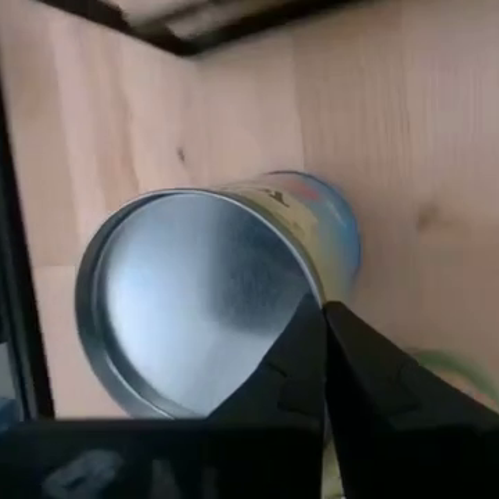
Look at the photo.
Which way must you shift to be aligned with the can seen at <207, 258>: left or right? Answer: Left.
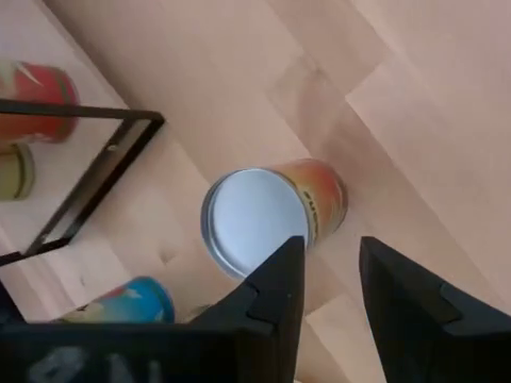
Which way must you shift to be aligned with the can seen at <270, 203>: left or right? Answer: Left.
